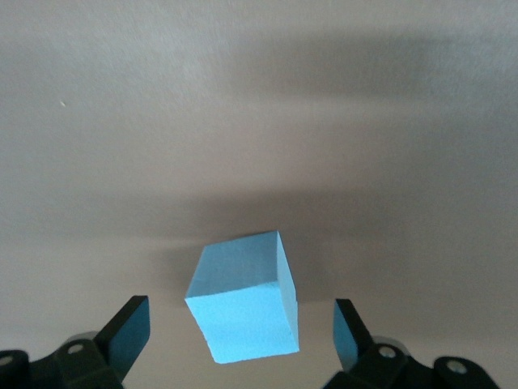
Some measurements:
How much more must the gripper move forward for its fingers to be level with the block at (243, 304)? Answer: 2.6 centimeters
